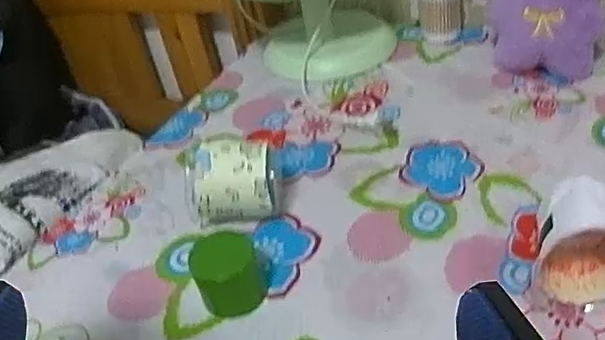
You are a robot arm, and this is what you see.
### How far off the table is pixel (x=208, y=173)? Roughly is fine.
Approx. 6cm

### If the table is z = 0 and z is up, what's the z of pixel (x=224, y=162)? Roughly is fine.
Approx. 6cm

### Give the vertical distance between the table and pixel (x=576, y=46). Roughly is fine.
Approx. 4cm

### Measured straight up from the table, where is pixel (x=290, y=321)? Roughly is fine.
Approx. 0cm

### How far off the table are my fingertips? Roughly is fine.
Approx. 22cm

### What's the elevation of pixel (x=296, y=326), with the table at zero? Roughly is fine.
Approx. 0cm

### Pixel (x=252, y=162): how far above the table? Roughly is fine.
Approx. 6cm

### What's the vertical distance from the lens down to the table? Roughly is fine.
Approx. 32cm

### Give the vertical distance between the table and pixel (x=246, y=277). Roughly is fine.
Approx. 3cm

